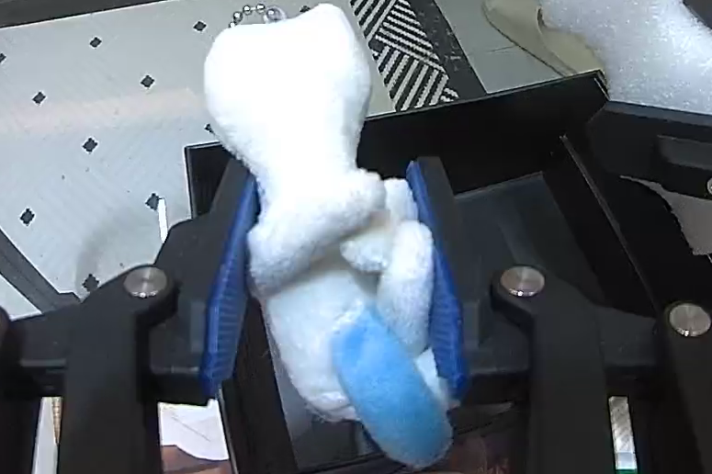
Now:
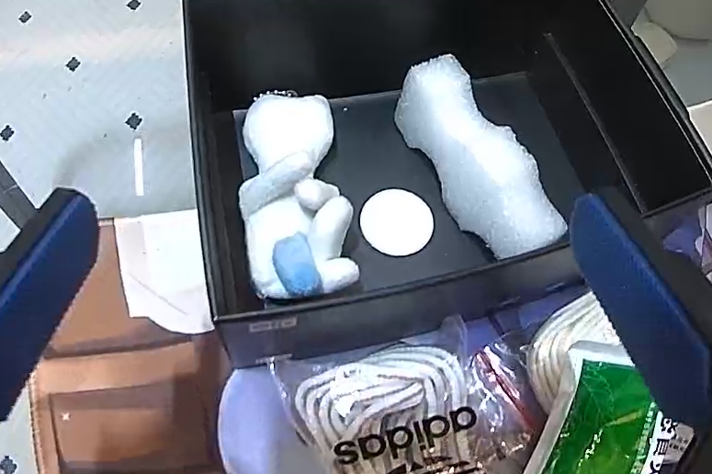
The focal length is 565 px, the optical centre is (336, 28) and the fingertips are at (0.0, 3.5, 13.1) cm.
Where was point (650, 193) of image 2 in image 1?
[668, 295]
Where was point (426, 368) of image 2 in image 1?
out of view
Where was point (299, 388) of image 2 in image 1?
out of view
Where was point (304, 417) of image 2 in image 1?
out of view
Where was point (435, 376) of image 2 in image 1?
out of view
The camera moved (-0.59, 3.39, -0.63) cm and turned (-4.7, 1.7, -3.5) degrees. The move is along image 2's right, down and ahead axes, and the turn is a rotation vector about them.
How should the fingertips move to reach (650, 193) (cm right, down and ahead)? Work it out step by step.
In image 1: (668, 295)
Lens distortion: too large to triangulate
Depth by eye ≈ 19.8 cm
Right of the camera ≈ 12.8 cm
Down from the camera ≈ 6.7 cm
Offset = (right, down, depth) − fingertips = (12.8, 6.7, 19.8) − (0.0, 3.5, 13.1) = (12.8, 3.2, 6.7) cm
Would the fingertips close on that exact spot? no
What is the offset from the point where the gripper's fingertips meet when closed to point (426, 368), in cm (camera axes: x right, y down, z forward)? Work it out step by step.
In image 1: out of view, so can't triangulate
Depth by eye ≈ 15.6 cm
Right of the camera ≈ 2.9 cm
Down from the camera ≈ 10.9 cm
Offset = (right, down, depth) − fingertips = (2.9, 10.9, 15.6) − (0.0, 3.5, 13.1) = (2.9, 7.4, 2.5) cm
Would the fingertips close on that exact spot? no
